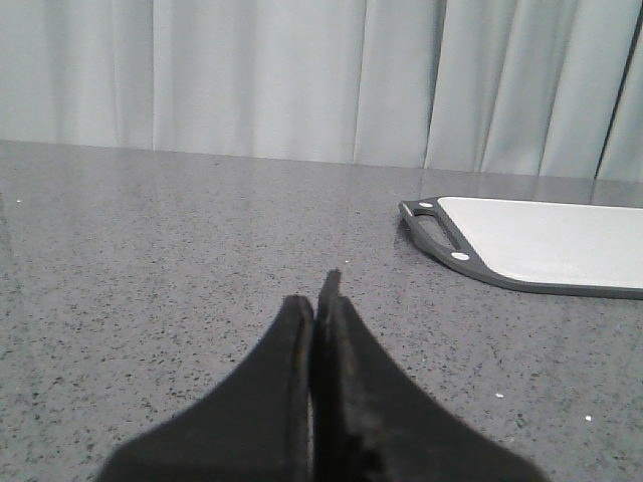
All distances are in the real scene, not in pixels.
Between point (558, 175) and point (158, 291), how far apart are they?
69.0cm

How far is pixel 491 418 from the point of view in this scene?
25.1 cm

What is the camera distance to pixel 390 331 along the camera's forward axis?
32.0 cm

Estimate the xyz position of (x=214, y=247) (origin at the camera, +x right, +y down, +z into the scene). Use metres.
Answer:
(-0.095, 0.025, 0.433)

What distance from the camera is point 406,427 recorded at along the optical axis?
0.218 ft

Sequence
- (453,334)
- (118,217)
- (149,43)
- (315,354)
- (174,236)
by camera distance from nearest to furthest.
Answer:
(315,354) < (453,334) < (174,236) < (118,217) < (149,43)

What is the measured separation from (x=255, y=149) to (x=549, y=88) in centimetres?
46.8

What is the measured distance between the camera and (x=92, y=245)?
1.379 feet

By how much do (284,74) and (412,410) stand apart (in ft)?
2.359

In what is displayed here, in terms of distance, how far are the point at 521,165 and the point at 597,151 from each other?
0.387ft

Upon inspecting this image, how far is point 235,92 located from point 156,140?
14.8cm

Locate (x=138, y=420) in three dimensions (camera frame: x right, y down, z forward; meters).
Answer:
(-0.087, 0.095, 0.233)

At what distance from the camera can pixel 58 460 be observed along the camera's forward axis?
0.684 feet

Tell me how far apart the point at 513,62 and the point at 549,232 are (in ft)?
1.132

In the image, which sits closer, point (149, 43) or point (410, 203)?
point (410, 203)

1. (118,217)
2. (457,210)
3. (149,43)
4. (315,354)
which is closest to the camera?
(315,354)

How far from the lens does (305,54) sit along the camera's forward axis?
2.411ft

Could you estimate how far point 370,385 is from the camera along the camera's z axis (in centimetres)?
7.9

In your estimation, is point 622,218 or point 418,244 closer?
point 418,244

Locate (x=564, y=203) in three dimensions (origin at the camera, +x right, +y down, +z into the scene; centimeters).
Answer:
(31.6, -2.0, 65.0)

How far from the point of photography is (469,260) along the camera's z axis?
0.425 meters

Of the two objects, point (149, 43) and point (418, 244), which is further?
point (149, 43)

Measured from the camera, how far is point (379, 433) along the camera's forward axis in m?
0.064
